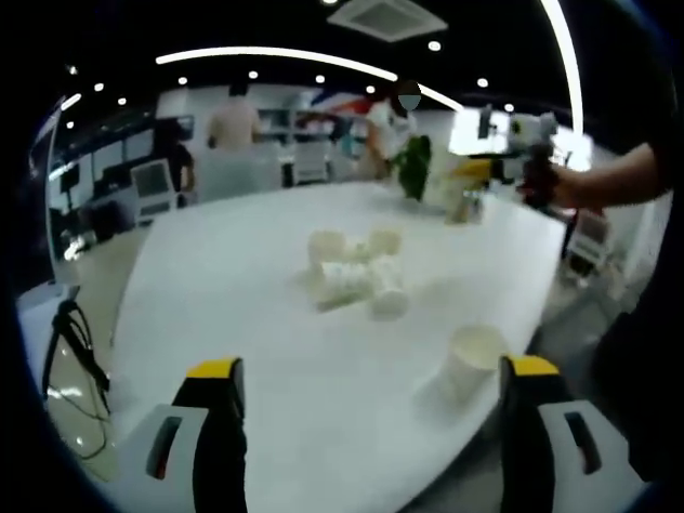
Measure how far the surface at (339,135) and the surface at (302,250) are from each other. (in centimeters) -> It comes to 528.8 centimeters.
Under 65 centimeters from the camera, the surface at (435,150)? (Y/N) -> Y
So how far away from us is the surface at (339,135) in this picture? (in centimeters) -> 499.9 centimeters, roughly.
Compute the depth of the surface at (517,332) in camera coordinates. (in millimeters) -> That's 309 millimeters.
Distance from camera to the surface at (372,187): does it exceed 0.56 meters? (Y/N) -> Y
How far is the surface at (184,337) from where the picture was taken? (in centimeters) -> 28.8 centimeters, roughly.
